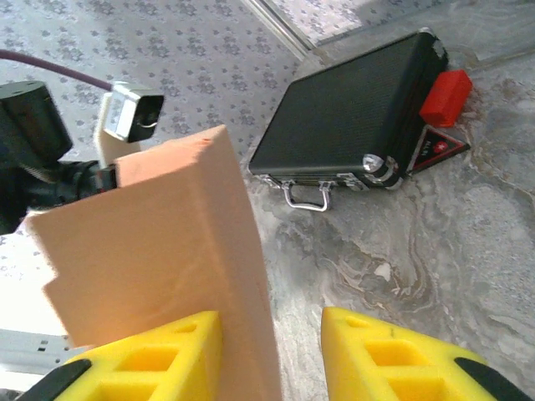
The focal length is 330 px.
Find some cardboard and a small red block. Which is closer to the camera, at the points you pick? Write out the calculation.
Cardboard: pixel (147, 254), depth: about 8.3 cm
Small red block: pixel (450, 91), depth: about 36.9 cm
Compare the depths: 8.3 < 36.9
Closer: cardboard
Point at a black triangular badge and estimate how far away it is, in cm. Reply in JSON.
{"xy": [437, 146], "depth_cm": 37.2}
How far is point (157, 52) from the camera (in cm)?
72.6
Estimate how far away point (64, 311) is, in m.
0.082
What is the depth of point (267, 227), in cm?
57.3
